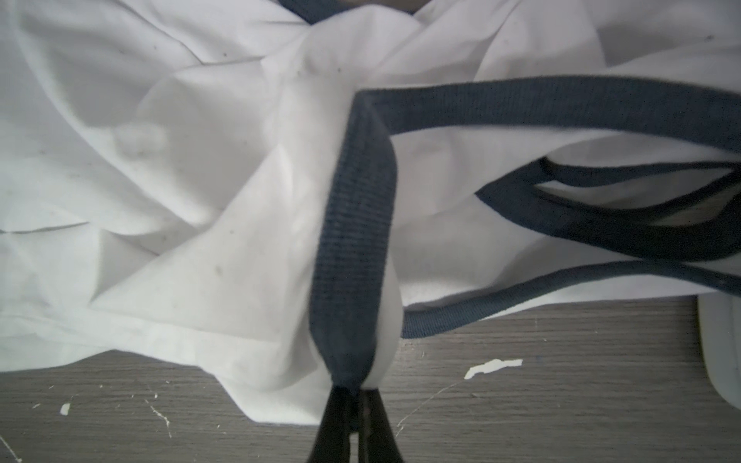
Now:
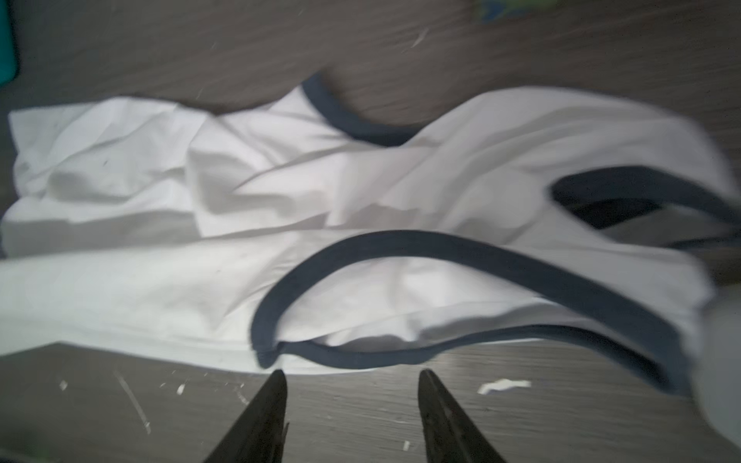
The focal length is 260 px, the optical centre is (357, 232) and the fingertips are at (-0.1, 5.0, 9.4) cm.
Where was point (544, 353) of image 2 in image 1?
[541, 325]
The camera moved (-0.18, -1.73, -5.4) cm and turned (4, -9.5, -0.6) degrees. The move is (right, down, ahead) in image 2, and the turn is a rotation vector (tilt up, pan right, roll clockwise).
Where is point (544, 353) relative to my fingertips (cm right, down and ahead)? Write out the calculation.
In image 1: (541, 325)
Lens distortion: small
Corrected for the turn = (541, 325) rotated by (-4, 9.5, 0.6) degrees = (621, 365)
Shift in x = 621 − 544 = 77 px
Pixels from centre = 621 − 357 = 264 px
Depth = (focal length × move right − pixels from centre × move ahead) ÷ shift = (260 × (-0.18) − 264 × (-5.4)) ÷ 77 = (-46.8 − (-1425.6)) ÷ 77 = 1378.8 ÷ 77 = 17.9 cm
Right of the camera ≈ 13.0 cm
Down from the camera ≈ 7.8 cm
Offset = (right, down, depth) − fingertips = (13.0, 7.8, 17.9) − (-0.1, 5.0, 9.4) = (13.1, 2.8, 8.5) cm
Between the fingers? no
